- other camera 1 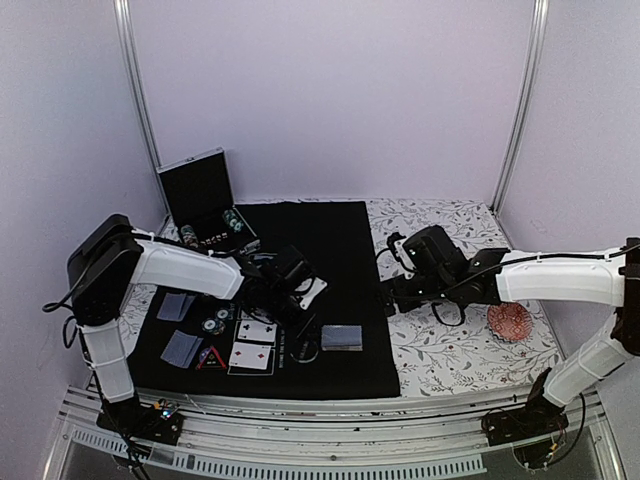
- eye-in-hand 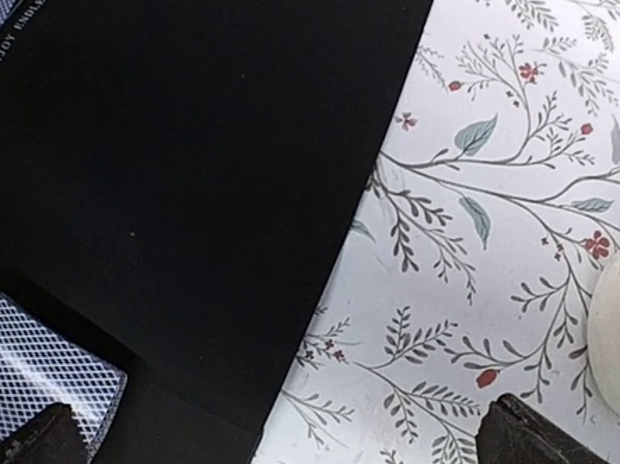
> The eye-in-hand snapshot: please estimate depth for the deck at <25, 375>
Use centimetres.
Around 18.4 centimetres
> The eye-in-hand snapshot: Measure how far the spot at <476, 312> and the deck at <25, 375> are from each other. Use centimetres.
Around 21.1 centimetres
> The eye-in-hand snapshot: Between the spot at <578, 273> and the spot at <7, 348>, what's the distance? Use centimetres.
Around 28.2 centimetres
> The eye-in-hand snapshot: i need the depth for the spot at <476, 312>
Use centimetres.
Around 21.6 centimetres
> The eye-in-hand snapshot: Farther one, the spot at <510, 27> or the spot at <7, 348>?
The spot at <510, 27>
